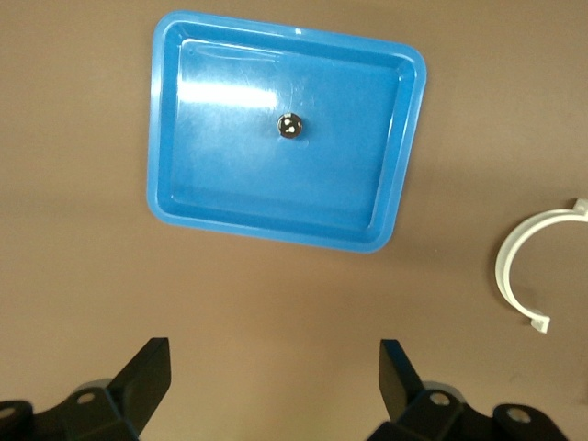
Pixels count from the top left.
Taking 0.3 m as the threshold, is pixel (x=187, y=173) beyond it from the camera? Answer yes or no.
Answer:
Yes.
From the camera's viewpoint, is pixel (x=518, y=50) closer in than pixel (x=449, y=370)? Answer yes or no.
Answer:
Yes.
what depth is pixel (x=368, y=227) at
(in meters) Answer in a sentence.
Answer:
In this image, the depth of pixel (x=368, y=227) is roughly 0.502 m.
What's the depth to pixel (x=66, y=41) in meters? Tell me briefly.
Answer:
The distance from the camera to pixel (x=66, y=41) is 0.450 m.
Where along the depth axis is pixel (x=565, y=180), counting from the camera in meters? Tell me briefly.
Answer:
The picture puts pixel (x=565, y=180) at a depth of 0.485 m.
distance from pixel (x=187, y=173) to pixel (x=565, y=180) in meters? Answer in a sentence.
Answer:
Measured point to point, pixel (x=187, y=173) and pixel (x=565, y=180) are 0.520 m apart.
